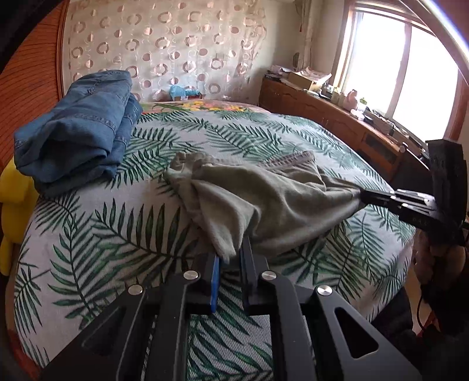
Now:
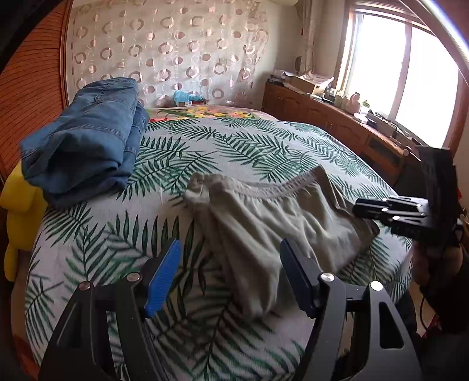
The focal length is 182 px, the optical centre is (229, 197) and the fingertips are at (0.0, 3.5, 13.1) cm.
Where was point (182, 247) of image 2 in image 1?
[166, 234]
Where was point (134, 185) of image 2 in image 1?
[123, 174]
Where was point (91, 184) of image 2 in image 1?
[80, 173]
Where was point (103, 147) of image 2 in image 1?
[93, 135]
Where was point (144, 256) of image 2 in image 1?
[128, 244]
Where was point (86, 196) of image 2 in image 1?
[75, 185]
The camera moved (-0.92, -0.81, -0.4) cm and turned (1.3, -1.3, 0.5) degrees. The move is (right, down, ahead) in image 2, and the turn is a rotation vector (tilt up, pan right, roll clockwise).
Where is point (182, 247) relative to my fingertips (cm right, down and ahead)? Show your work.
Match in image 1: (166, 234)
Lens distortion: too large to triangulate
Estimated depth ≈ 15.6 cm
Right of the camera ≈ -4.3 cm
Down from the camera ≈ 4.5 cm
Offset = (right, down, depth) - fingertips = (-4.3, 4.5, 15.6) - (0.0, 3.5, 13.1) = (-4.3, 1.0, 2.5) cm
Between the fingers? no
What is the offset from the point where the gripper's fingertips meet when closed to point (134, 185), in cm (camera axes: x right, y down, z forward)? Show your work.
Match in image 1: (123, 174)
Lens distortion: too large to triangulate
Estimated depth ≈ 20.6 cm
Right of the camera ≈ -11.9 cm
Down from the camera ≈ -1.5 cm
Offset = (right, down, depth) - fingertips = (-11.9, -1.5, 20.6) - (0.0, 3.5, 13.1) = (-11.9, -5.0, 7.5) cm
Between the fingers? no
